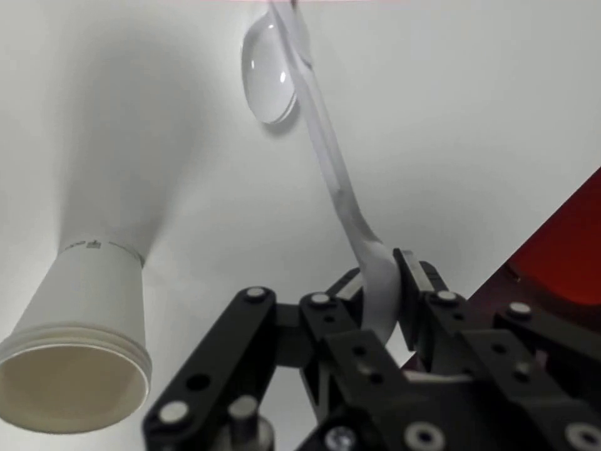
Q: Which is nearer to us in this shot, the spot at pixel column 178, row 209 or the spoon bowl at pixel column 266, row 74?
A: The spoon bowl at pixel column 266, row 74.
Q: Depth estimate for the white paper cup at pixel column 98, row 294, please.
A: Roughly 9.4 in.
Q: What's the range from the camera to the spot at pixel column 38, row 376?
A: Roughly 9.5 in.
Q: Order the spot at pixel column 402, row 263 and the spot at pixel column 592, row 98 by distance to the camera: which is closest?
A: The spot at pixel column 402, row 263.
Q: Would you say the spot at pixel column 503, row 338 or the spot at pixel column 79, row 309 is farther from the camera?
A: The spot at pixel column 79, row 309.
